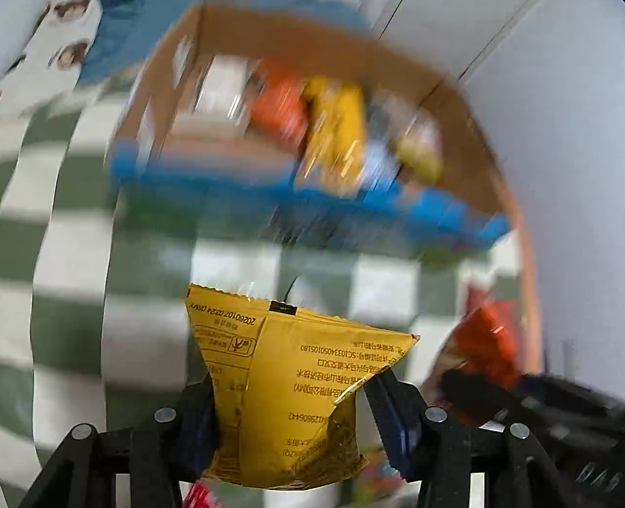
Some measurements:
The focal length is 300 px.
farther of the yellow snack bag near (x=290, y=376) and the cardboard box near (x=296, y=109) ... the cardboard box
farthest of the green-and-white checkered cloth near (x=54, y=298) and the spot at pixel (x=242, y=329) ... the green-and-white checkered cloth near (x=54, y=298)
the cardboard box near (x=296, y=109) → the green-and-white checkered cloth near (x=54, y=298) length ... 12.8 inches
straight-line distance the spot at pixel (x=456, y=190) to the spot at pixel (x=242, y=329) ... 13.6 inches
nearer to lens (the spot at pixel (x=268, y=353) / the spot at pixel (x=464, y=303)) ... the spot at pixel (x=268, y=353)
the spot at pixel (x=456, y=190) z distance from camera ... 13.5 inches
the spot at pixel (x=419, y=443) distance from the yellow snack bag near (x=290, y=376) ... 1.7 inches
measured depth of the spot at pixel (x=418, y=141) ... 13.6 inches
